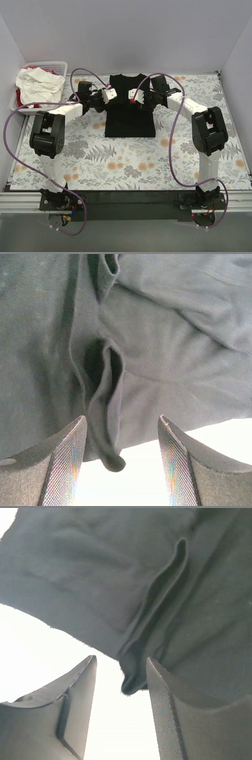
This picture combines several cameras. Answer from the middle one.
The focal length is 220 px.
### How far forward of the tool tip is the black t-shirt at 10,356, along the tool axis (inches)? Tell me briefly.
Roughly 2.0 inches.

### Test item: indicate whether the black t-shirt at 10,356 is located left or right of the gripper. Tell me briefly.
Going by the photo, left.

